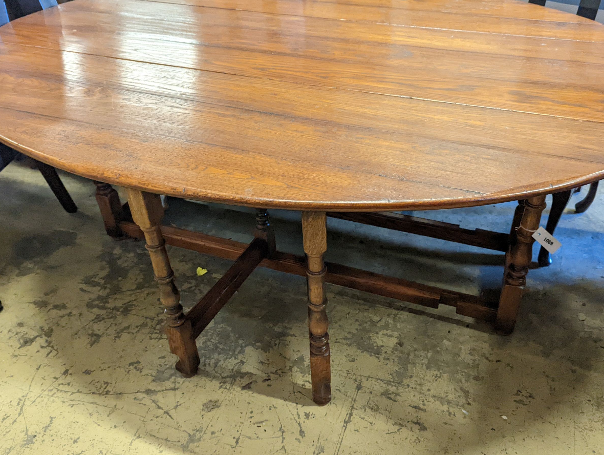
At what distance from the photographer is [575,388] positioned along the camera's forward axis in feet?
4.22

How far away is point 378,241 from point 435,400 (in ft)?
2.17

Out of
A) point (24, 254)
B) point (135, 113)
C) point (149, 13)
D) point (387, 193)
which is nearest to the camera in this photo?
point (387, 193)

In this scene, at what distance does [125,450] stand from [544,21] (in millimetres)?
1554

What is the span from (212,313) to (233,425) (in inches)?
11.0

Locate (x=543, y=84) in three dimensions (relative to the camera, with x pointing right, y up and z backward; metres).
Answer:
(0.51, 0.30, -1.04)

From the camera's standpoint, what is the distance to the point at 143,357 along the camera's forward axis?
1435mm

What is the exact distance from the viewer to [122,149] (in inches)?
34.9

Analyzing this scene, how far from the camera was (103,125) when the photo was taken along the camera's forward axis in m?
0.96

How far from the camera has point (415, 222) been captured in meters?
1.64

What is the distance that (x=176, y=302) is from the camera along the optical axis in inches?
48.7

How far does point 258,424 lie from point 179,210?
3.29 ft

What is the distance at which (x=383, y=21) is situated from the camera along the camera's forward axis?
4.73ft

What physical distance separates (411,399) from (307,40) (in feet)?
3.16

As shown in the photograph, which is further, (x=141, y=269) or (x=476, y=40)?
(x=141, y=269)

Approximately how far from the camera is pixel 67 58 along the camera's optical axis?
1246 mm

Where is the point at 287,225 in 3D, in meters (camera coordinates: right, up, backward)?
(-0.05, 0.01, -1.93)

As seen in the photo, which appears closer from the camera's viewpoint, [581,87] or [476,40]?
[581,87]

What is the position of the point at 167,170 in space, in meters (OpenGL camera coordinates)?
(-0.22, 0.09, -0.83)

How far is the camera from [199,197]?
0.78 metres

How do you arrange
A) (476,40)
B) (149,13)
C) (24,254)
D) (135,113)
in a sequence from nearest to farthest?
1. (135,113)
2. (476,40)
3. (149,13)
4. (24,254)

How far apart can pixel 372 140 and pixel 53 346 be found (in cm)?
113

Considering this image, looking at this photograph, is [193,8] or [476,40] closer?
[476,40]
